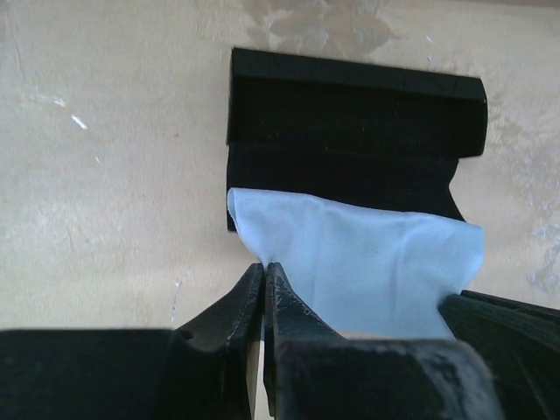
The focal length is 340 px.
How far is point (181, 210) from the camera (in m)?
0.21
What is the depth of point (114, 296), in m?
0.20
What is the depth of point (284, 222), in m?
0.15
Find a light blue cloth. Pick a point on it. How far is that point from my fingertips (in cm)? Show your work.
Where the fingertips would meet: at (265, 270), depth ~ 14.8 cm
Light blue cloth: at (374, 271), depth ~ 17.7 cm
Ahead = object depth - fingertip depth = 17.7 - 14.8 = 2.9 cm
Right of the fingertips ~ 5.5 cm
Down from the fingertips ~ 0.6 cm
Total distance = sqrt(ahead**2 + right**2 + down**2) = sqrt(2.9**2 + 5.5**2 + 0.6**2) = 6.2 cm
